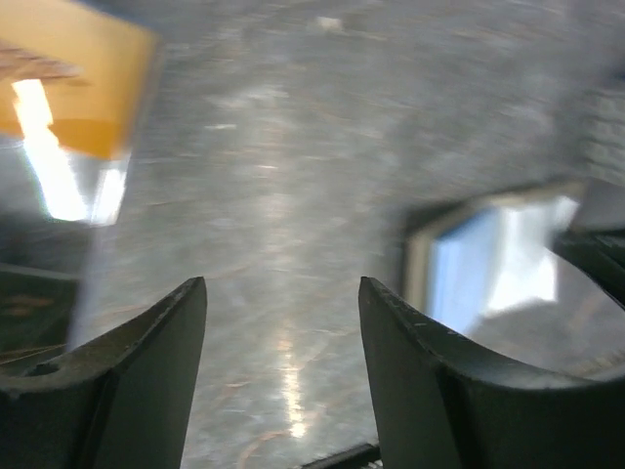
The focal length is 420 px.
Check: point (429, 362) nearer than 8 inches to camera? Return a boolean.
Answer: True
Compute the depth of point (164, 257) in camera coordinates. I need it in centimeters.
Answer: About 23.1 centimeters
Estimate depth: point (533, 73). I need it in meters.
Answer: About 0.268 meters
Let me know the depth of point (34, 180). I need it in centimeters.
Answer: About 19.1 centimeters
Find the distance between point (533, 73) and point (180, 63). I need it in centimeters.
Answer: About 21.3 centimeters
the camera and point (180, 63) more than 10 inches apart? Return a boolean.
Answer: False
